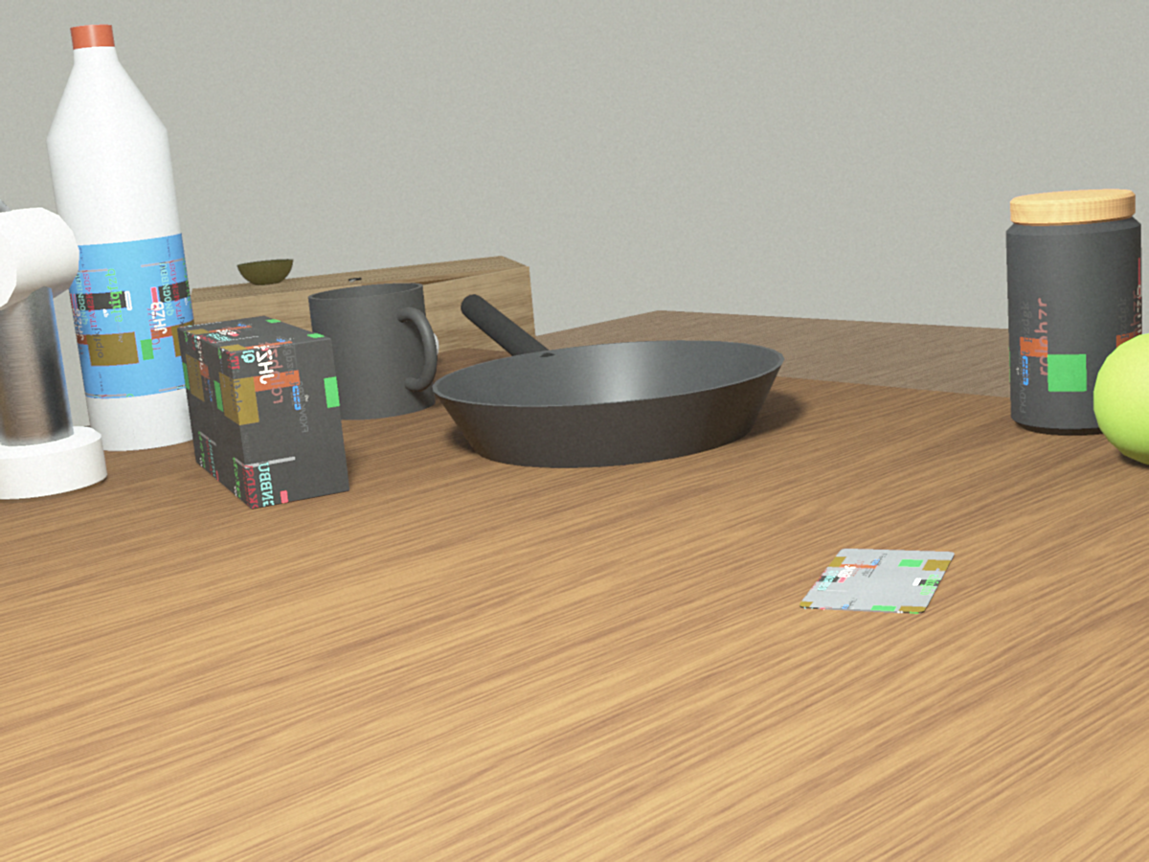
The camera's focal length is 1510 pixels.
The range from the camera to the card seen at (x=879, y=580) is 680 millimeters.
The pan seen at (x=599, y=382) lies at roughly 1136 millimeters from the camera.
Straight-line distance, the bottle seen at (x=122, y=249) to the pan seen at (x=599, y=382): 365 millimeters.
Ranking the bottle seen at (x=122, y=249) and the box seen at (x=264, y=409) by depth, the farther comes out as the bottle.
